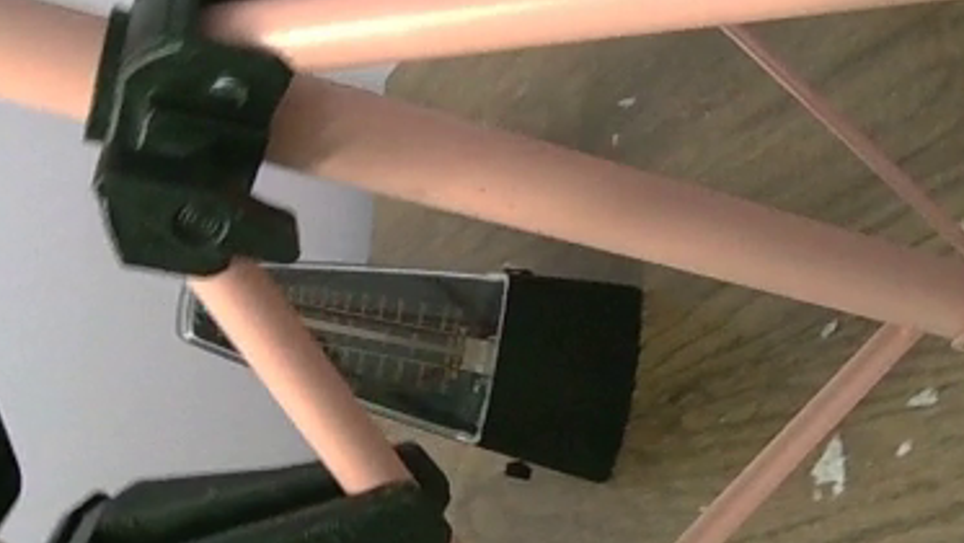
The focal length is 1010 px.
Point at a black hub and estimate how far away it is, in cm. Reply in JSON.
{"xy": [179, 146], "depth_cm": 16.5}
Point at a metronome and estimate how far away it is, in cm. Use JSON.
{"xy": [554, 381], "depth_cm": 45.3}
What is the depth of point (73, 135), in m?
0.891
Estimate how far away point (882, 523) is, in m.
0.315
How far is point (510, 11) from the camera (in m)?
0.151
